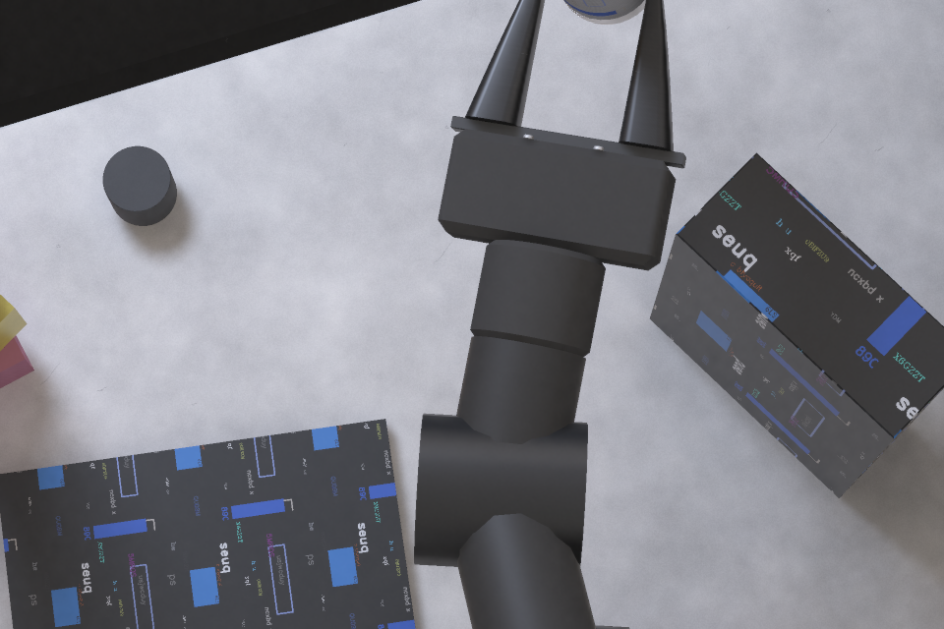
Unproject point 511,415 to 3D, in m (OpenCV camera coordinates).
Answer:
(0.018, 0.047, 1.283)

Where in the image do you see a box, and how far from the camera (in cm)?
[799, 325], 139.1 cm

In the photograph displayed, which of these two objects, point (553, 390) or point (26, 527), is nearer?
point (553, 390)

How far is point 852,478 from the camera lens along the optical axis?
4.985ft

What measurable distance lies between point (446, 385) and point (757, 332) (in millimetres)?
237

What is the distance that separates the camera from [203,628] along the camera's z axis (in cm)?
155.7

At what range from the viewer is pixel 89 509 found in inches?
61.86

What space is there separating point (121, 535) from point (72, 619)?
55mm

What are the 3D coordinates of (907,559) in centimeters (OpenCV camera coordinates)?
(24.7, 14.0, 157.9)

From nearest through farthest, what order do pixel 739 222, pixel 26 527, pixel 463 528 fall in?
pixel 463 528, pixel 739 222, pixel 26 527

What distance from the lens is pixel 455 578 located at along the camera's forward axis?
1577 mm

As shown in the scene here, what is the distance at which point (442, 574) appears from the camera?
5.175 feet

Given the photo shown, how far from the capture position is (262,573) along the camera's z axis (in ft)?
5.131

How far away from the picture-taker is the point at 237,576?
1563mm

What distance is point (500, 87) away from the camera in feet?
4.322

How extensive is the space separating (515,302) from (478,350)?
0.030m

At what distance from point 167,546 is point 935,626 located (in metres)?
0.437

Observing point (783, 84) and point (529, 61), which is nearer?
point (529, 61)
